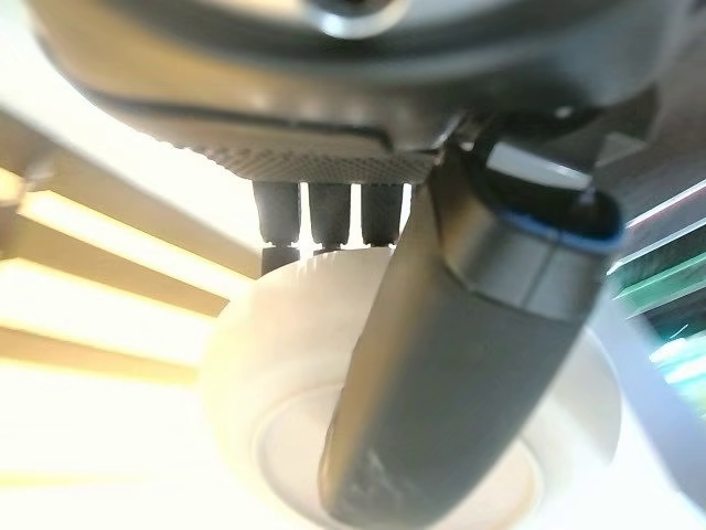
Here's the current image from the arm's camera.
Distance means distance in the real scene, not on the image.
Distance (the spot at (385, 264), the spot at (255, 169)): 0.044 m
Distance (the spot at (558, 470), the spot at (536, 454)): 0.012 m
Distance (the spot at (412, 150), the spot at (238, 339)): 0.080 m
